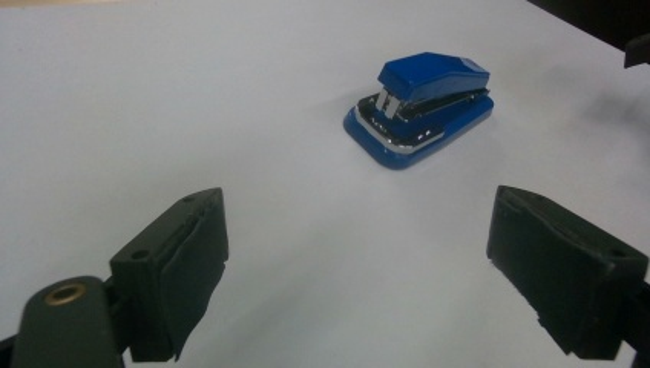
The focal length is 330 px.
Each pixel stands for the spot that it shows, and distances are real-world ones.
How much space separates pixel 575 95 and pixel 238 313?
14.89 inches

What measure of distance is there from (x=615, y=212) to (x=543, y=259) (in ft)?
0.742

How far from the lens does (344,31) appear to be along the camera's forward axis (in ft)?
1.057

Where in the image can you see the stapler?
[419, 108]

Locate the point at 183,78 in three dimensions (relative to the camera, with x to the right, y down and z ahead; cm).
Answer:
(-10.0, -7.4, 23.3)

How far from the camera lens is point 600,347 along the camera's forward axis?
6.6 centimetres

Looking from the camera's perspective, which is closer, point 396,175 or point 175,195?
point 175,195

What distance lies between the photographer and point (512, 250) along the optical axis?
86 millimetres

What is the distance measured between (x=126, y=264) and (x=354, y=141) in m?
0.182

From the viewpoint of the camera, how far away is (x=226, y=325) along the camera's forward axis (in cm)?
14.2

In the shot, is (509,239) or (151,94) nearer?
(509,239)

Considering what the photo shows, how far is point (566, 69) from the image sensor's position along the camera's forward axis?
1.212ft

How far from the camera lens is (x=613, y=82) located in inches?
14.70

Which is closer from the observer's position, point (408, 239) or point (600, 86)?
point (408, 239)

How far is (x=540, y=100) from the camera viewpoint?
315 millimetres

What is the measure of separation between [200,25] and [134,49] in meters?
0.062

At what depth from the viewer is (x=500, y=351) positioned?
158mm

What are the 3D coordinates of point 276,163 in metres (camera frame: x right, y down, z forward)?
(-0.030, -0.013, 0.203)
